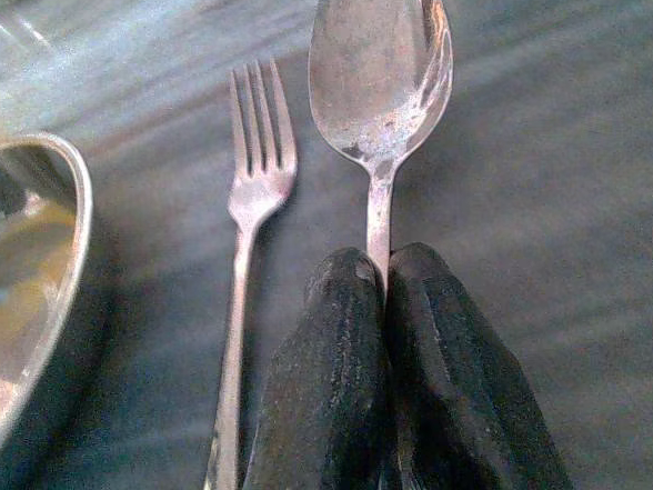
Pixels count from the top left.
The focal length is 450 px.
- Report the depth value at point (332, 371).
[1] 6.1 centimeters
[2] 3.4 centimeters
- [1]
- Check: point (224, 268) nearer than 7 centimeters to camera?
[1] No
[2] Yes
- [1]
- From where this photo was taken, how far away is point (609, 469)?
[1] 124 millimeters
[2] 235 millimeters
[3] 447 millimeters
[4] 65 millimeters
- [4]
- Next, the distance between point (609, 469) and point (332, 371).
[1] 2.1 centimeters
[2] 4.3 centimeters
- [2]
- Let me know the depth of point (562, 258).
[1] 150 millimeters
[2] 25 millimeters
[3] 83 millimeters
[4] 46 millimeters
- [3]
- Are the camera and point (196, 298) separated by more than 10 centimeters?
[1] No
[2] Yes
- [2]
